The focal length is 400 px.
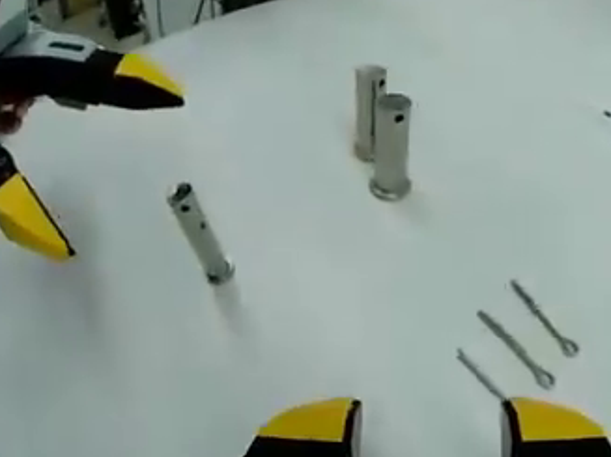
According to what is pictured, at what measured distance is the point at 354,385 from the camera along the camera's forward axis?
17.1 centimetres

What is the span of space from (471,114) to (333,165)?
0.125 m

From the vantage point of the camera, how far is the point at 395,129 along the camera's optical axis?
0.665 feet

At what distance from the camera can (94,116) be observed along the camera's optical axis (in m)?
0.383

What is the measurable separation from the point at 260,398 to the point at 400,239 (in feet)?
0.380

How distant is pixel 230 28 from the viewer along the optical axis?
1.581 ft

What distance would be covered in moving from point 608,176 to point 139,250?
0.336 metres

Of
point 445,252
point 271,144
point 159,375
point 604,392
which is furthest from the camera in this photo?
point 271,144

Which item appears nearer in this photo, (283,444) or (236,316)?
(283,444)

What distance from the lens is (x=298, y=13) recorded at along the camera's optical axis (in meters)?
0.488

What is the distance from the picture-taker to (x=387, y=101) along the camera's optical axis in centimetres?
20.0

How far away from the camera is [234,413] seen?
17.0cm

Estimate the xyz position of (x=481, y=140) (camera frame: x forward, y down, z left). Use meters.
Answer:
(0.267, -0.066, -0.128)

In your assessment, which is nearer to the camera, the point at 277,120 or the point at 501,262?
the point at 501,262

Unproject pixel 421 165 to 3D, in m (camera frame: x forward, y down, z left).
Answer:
(0.257, -0.044, -0.078)

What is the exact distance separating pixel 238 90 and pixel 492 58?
262 millimetres

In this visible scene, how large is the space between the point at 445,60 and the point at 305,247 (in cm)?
26.1

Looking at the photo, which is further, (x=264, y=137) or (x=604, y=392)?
(x=264, y=137)

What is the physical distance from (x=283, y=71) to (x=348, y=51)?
0.248 ft

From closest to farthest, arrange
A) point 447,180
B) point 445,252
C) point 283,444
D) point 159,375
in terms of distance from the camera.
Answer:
1. point 283,444
2. point 159,375
3. point 445,252
4. point 447,180

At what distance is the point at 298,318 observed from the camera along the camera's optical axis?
0.650 feet

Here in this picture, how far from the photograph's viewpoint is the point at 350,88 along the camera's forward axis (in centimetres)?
33.4

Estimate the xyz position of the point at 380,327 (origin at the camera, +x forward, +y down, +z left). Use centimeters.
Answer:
(18.7, 4.9, -3.5)
